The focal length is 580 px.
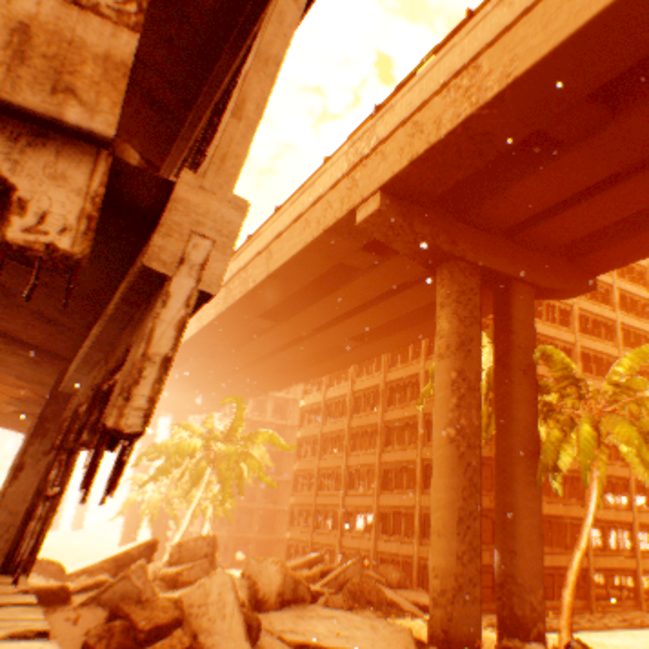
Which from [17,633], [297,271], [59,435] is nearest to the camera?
[17,633]

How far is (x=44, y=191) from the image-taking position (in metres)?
2.86

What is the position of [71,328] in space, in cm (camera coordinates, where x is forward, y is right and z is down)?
(606, -250, 3)

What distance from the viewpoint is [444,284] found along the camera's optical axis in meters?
21.6

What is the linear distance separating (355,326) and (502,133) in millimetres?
19381

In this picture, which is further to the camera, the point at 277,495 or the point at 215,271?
the point at 277,495

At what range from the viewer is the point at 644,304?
47.0m

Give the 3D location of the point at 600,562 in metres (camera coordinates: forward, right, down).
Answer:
(37.11, 18.23, 15.58)

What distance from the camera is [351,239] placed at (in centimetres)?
2411

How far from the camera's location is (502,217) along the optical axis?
21.2m

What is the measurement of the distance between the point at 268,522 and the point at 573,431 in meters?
51.8

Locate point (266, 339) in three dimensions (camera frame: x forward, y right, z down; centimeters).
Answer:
(3910, -369, 91)

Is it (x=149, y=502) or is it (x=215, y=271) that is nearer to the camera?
(x=215, y=271)

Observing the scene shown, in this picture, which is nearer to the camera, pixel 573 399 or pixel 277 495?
pixel 573 399

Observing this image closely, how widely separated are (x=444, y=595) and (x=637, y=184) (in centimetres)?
1462

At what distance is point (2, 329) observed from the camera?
668 cm

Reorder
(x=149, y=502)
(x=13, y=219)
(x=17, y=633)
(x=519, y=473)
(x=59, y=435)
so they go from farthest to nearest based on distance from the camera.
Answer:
(x=149, y=502)
(x=519, y=473)
(x=59, y=435)
(x=17, y=633)
(x=13, y=219)

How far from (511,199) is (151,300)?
60.7 feet

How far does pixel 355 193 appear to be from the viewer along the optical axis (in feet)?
70.9

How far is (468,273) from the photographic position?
2167 centimetres

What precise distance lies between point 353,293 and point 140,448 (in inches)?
1471

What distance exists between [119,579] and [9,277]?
11.0 m

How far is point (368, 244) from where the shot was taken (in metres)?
25.7
